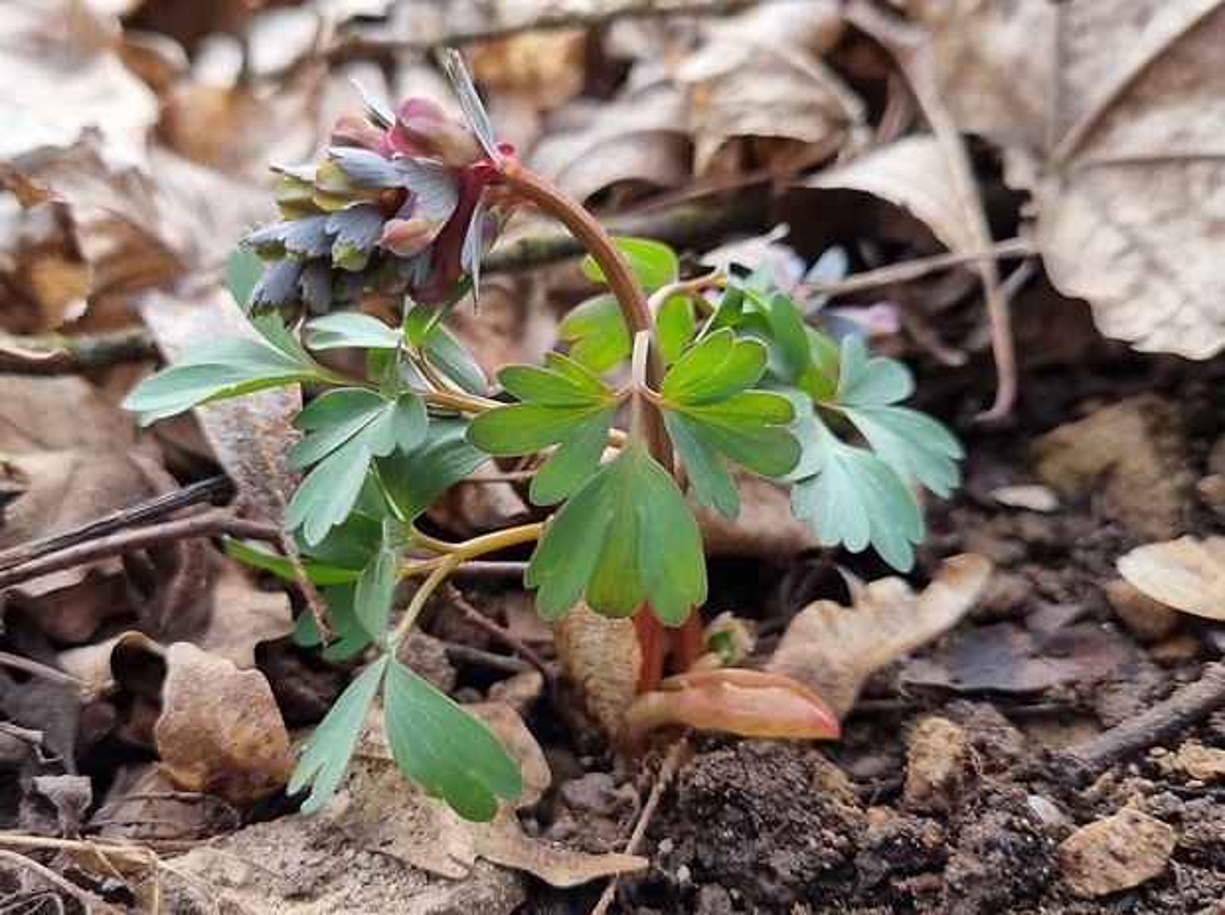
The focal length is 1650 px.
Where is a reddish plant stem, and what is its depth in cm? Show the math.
Location: (653, 378)
Opposite edges: (514, 161), (684, 666)
Span in the image = √((684 - 514)² + (666 - 161)²) = 533 px
Actual span ≈ 7.5 cm
Depth = focal length · actual span / span in the image = 1650 · 7.5 / 533 = 23.2 cm
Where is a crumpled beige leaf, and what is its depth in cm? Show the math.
Location: (443, 829)
Opposite edges: (340, 789), (645, 860)
Span in the image = √((645 - 340)² + (860 - 789)²) = 313 px
Actual span ≈ 4.5 cm
Depth = focal length · actual span / span in the image = 1650 · 4.5 / 313 = 23.7 cm
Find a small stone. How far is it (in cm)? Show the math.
Location: (1115, 852)
Opposite edges: (1060, 870), (1174, 832)
Span in the image = √((1174 - 1060)² + (870 - 832)²) = 120 px
Actual span ≈ 1.6 cm
Depth = focal length · actual span / span in the image = 1650 · 1.6 / 120 = 22.0 cm
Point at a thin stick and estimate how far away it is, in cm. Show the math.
Location: (923, 267)
Opposite edges: (801, 291), (1036, 244)
Span in the image = √((1036 - 801)² + (291 - 244)²) = 240 px
Actual span ≈ 4.5 cm
Depth = focal length · actual span / span in the image = 1650 · 4.5 / 240 = 30.9 cm
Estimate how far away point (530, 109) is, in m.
0.390
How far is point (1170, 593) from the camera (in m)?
0.254
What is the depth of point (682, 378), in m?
0.223
